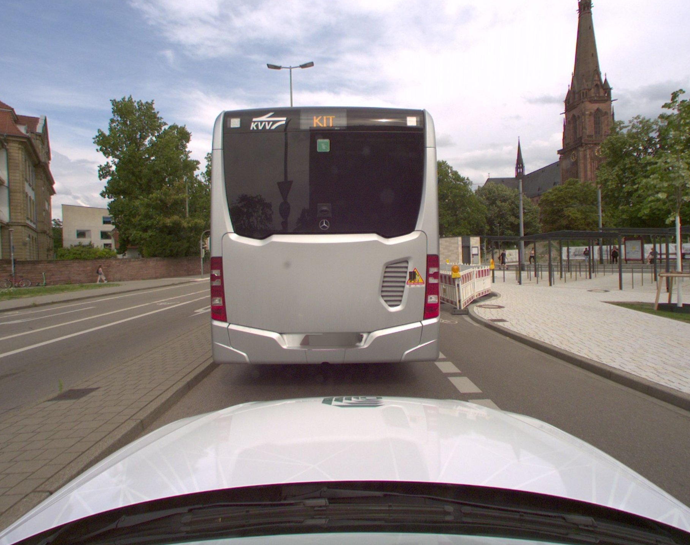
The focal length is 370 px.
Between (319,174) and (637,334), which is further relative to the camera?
(637,334)

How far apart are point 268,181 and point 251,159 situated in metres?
0.29

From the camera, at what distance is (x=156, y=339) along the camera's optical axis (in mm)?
7534

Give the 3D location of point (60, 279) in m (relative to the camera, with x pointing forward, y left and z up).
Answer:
(32.18, 24.67, -0.55)

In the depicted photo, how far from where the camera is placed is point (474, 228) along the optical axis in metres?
74.3

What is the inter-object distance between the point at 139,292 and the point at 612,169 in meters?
60.9

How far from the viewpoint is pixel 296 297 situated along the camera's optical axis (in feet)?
13.0

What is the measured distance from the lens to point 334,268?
12.9 ft

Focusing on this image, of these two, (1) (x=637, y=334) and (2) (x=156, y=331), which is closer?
(1) (x=637, y=334)

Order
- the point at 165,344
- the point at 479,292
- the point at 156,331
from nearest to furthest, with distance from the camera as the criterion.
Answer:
the point at 165,344, the point at 156,331, the point at 479,292

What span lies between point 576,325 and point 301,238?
21.4 ft

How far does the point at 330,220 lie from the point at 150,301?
1544cm

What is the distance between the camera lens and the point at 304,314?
12.8 feet

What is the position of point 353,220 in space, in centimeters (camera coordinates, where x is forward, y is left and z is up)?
(395, -9, 56)

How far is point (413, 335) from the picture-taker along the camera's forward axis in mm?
3920

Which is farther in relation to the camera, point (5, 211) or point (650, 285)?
point (5, 211)

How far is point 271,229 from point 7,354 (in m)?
6.67

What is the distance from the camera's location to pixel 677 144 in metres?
9.87

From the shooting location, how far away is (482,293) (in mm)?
12568

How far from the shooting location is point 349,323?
3950 mm

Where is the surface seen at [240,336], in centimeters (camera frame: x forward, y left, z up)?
(395, 110, -66)

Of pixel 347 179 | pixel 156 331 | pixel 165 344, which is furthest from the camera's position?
pixel 156 331

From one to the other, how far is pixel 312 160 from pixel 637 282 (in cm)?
1942
